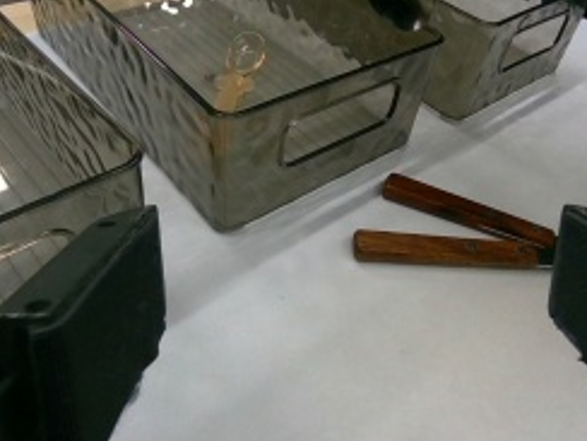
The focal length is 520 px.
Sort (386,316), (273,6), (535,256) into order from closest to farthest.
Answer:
(386,316)
(535,256)
(273,6)

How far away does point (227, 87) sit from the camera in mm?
350

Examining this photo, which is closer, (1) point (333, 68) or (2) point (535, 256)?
(2) point (535, 256)

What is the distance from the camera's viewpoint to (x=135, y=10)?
1.416ft

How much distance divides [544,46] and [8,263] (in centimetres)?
38.5

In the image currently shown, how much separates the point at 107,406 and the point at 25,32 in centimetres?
40.8

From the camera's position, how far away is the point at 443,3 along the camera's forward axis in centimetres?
32.5

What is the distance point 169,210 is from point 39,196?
0.067 metres

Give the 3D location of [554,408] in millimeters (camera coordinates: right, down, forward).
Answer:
(113, 81, 224)

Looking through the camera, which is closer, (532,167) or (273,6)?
(532,167)

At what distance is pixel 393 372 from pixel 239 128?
0.126 m

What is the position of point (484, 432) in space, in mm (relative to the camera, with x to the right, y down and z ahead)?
(79, 87, 214)

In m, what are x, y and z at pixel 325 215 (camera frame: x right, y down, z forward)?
(0.019, -0.003, 0.292)

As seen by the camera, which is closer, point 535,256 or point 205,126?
point 205,126

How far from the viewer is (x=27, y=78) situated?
0.271m

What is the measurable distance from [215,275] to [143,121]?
10.1 centimetres

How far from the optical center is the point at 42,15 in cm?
36.9

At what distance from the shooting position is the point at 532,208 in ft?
1.023

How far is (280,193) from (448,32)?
0.163 m

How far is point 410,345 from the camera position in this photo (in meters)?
0.240

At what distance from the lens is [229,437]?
0.206 m

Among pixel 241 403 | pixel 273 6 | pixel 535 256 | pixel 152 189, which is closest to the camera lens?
pixel 241 403

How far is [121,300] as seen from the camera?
3.19 inches
